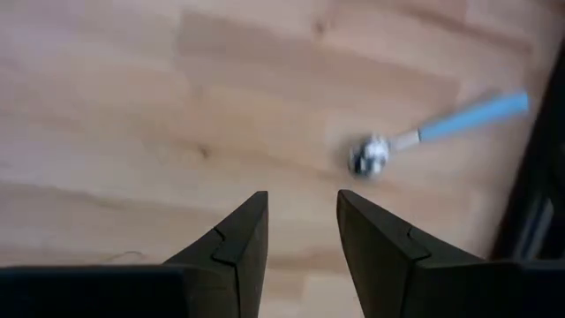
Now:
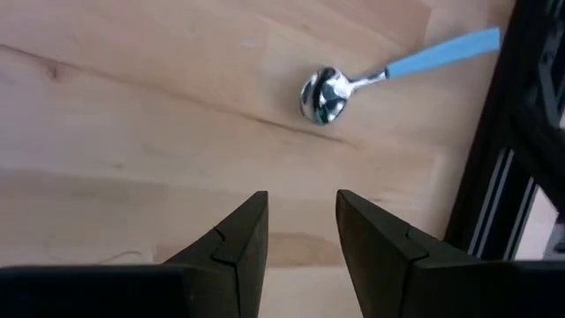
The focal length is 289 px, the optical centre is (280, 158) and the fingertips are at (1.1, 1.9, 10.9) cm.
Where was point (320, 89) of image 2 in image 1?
[363, 151]
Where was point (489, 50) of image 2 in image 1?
[519, 110]
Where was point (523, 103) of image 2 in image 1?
[558, 150]
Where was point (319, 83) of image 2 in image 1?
[362, 147]
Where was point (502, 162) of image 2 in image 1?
[541, 202]
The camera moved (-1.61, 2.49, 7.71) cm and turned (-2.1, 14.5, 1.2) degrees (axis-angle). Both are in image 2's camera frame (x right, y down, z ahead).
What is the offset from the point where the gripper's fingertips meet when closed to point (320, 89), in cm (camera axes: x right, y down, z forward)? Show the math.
In image 1: (363, 151)
Lens distortion: small
With the camera's turn undone = (363, 151) rotated by (2.1, -14.5, -1.2) degrees = (287, 140)
Disparity in y = 140 - 89 = 51 px
Pixels from centre = 140 - 158 = -18 px
Depth = (focal length * move down - pixels from centre * move ahead) / disparity = (289 * 2.49 - (-18) * 7.71) / 51 = (719.61 - (-138.78)) / 51 = 858.39 / 51 = 16.8 cm
Right of the camera = (x - centre x) * depth / focal length = (320 - 280) * 16.8 / 289 = 2.3 cm
Down from the camera = (y - centre y) * depth / focal length = (89 - 158) * 16.8 / 289 = -4.0 cm
From the fingertips = (right, down, depth) - fingertips = (2.3, -4.0, 16.8) - (1.1, 1.9, 10.9) = (1.2, -5.9, 5.9) cm
Between the fingers? no
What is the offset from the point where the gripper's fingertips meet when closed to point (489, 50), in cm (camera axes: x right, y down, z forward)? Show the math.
In image 1: (519, 110)
Lens distortion: small
With the camera's turn undone = (519, 110) rotated by (2.1, -14.5, -1.2) degrees = (415, 103)
Disparity in x = 415 - 489 = -74 px
Pixels from centre = 415 - 280 = 135 px
Depth = (focal length * move right - pixels from centre * move ahead) / disparity = (289 * (-1.61) - 135 * 7.71) / (-74) = (-465.29 - 1040.85) / (-74) = -1506.14 / (-74) = 20.4 cm
Right of the camera ~ 15.0 cm
Down from the camera ~ -7.7 cm
From the fingertips = (right, down, depth) - fingertips = (15.0, -7.7, 20.4) - (1.1, 1.9, 10.9) = (13.9, -9.6, 9.5) cm
Between the fingers? no
